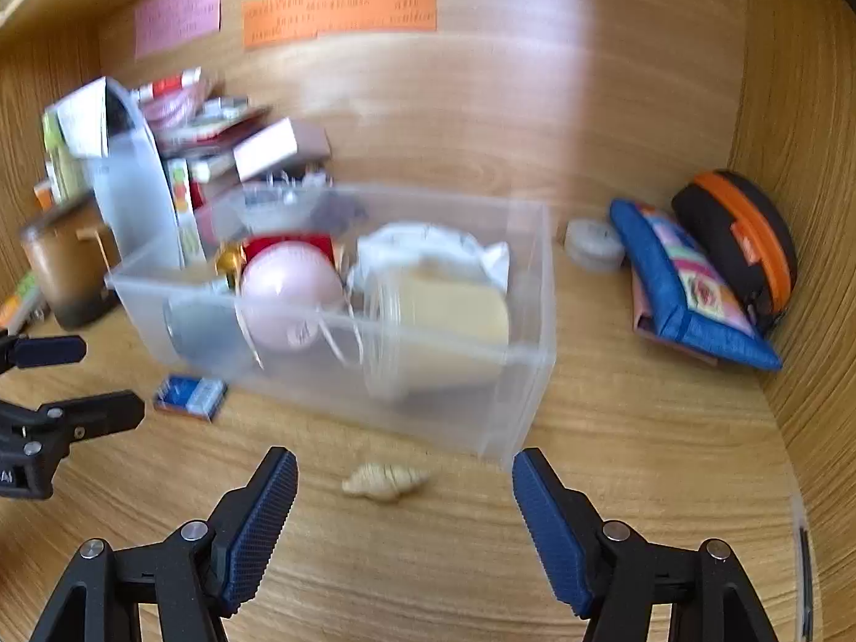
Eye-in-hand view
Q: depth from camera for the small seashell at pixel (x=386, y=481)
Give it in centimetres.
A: Roughly 16.6cm.
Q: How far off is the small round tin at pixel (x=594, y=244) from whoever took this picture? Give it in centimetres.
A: 31.6cm or so.
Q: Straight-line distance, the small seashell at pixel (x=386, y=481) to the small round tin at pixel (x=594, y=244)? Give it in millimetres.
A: Somewhere around 291mm.
